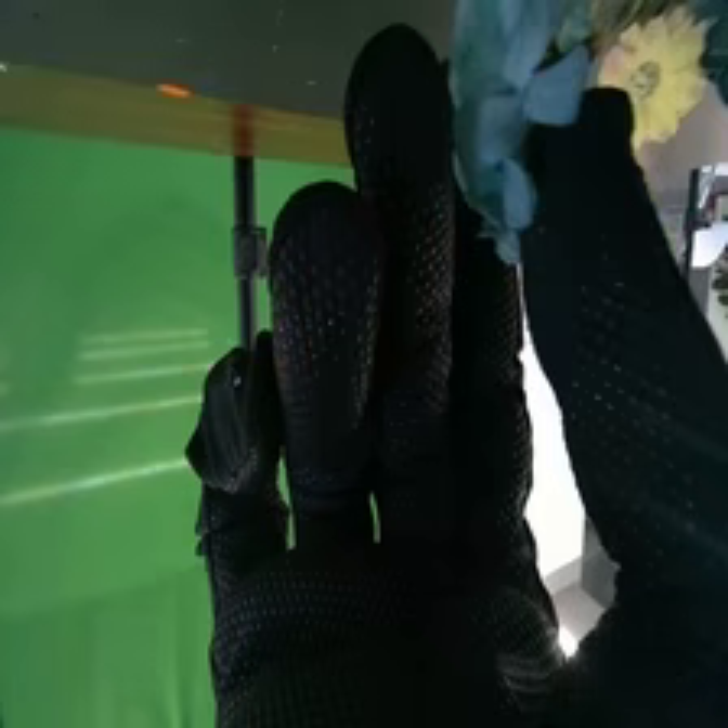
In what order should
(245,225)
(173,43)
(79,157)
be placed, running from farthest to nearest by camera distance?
1. (79,157)
2. (245,225)
3. (173,43)

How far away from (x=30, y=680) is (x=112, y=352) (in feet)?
1.914

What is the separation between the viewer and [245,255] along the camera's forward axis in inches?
15.30

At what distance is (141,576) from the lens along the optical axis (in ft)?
3.808

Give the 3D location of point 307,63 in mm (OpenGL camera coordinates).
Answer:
(-37, 103, -224)

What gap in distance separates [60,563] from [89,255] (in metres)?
0.510

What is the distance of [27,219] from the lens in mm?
921

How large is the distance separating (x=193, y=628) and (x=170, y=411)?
45.5cm

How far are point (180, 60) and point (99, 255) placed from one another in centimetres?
101.4

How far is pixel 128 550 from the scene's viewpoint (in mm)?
1132

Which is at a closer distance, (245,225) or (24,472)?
(245,225)

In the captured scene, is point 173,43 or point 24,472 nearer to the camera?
point 173,43

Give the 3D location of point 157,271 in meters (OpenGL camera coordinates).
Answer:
(-0.615, 0.149, -1.070)

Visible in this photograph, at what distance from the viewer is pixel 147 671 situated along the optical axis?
1206 mm

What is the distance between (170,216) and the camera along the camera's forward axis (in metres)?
1.066

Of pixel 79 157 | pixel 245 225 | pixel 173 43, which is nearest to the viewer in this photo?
pixel 173 43

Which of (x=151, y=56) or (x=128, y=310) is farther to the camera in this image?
(x=128, y=310)

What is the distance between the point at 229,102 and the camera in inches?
10.18

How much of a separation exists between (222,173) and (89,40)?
39.52 inches

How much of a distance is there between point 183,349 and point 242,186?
2.850 ft

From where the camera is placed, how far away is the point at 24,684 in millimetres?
1048

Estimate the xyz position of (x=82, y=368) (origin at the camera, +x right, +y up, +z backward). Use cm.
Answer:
(-79.2, -1.2, -101.3)

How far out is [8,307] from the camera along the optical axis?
0.918 metres
